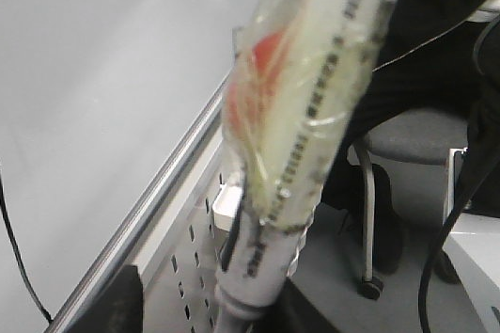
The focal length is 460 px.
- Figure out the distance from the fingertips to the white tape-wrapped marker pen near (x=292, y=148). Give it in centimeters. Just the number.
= 5.3
